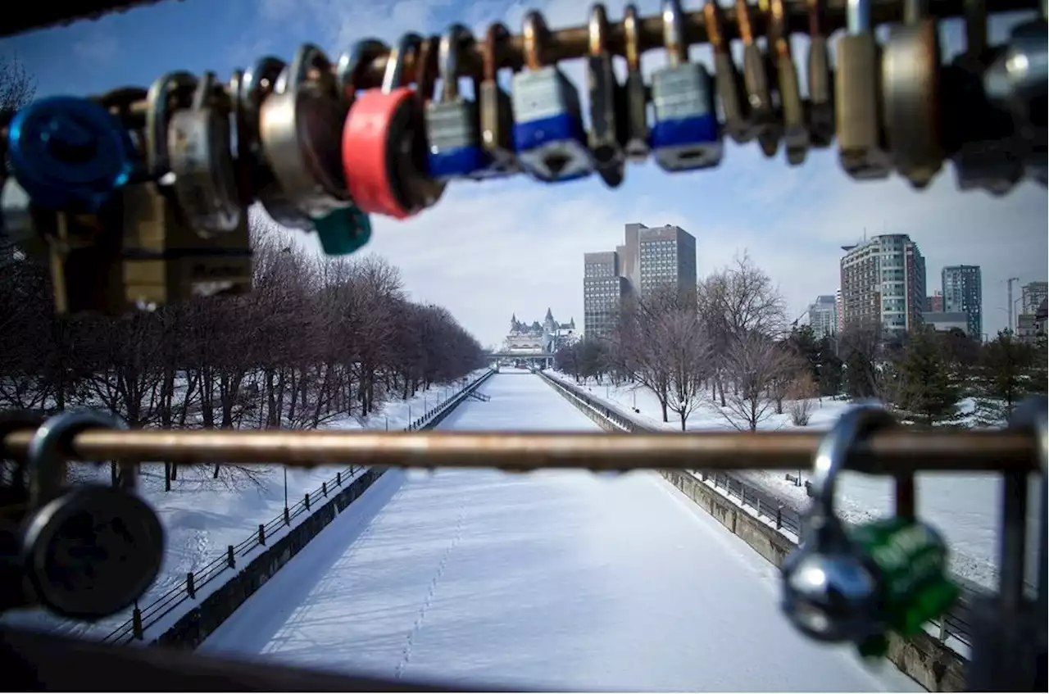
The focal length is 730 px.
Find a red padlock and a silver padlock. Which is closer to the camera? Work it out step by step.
Red padlock: at (388, 142), depth ≈ 32.2 cm
Silver padlock: at (831, 551), depth ≈ 22.9 cm
Comparison: 22.9 < 32.2
Answer: silver padlock
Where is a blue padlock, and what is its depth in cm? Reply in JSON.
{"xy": [547, 115], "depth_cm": 31.4}
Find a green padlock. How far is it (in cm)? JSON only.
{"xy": [905, 574], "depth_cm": 24.0}
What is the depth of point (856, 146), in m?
0.292
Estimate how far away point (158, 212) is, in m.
0.367
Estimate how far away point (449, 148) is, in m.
0.333
